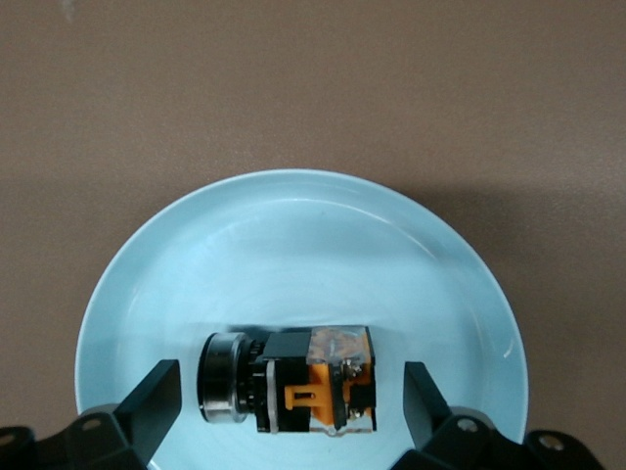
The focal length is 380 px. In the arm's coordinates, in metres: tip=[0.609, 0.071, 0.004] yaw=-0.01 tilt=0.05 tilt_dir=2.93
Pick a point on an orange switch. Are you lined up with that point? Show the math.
Orange switch: pixel (292, 393)
Where the gripper would land: (292, 382)
Gap right in the image ≈ 0.003 m
Gap up in the image ≈ 0.008 m, ignoring height (the point only appears below the landing spot because of the viewpoint)
Image right, in the arm's axes = (cos(yaw), sin(yaw)) = (cos(-0.01), sin(-0.01)) = (1.000, -0.010)
Image up, in the arm's axes = (-sin(yaw), cos(yaw)) = (0.010, 1.000)
Move = gap right × image right + gap up × image up = 0.003 × (1.000, -0.010) + 0.008 × (0.010, 1.000) = (0.003, 0.008) m
Target = tip + move = (0.609, 0.071) + (0.003, 0.008) = (0.612, 0.079) m
Length of the move = √(0.003² + 0.008²) = 0.009 m
Lined up (within 0.02 m)? 0.009 < 0.02, so yes
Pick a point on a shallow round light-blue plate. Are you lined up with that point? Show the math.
Shallow round light-blue plate: pixel (292, 245)
Where the gripper would land: (292, 382)
Gap right in the image ≈ 0.001 m
Gap up in the image ≈ 0.059 m
Image right, in the arm's axes = (cos(yaw), sin(yaw)) = (cos(-0.01), sin(-0.01)) = (1.000, -0.010)
Image up, in the arm's axes = (-sin(yaw), cos(yaw)) = (0.010, 1.000)
Move = gap right × image right + gap up × image up = 0.001 × (1.000, -0.010) + 0.059 × (0.010, 1.000) = (0.002, 0.059) m
Target = tip + move = (0.609, 0.071) + (0.002, 0.059) = (0.611, 0.130) m
Length of the move = √(0.002² + 0.059²) = 0.059 m
Lined up (within 0.02 m)? 0.059 ≥ 0.02, so no
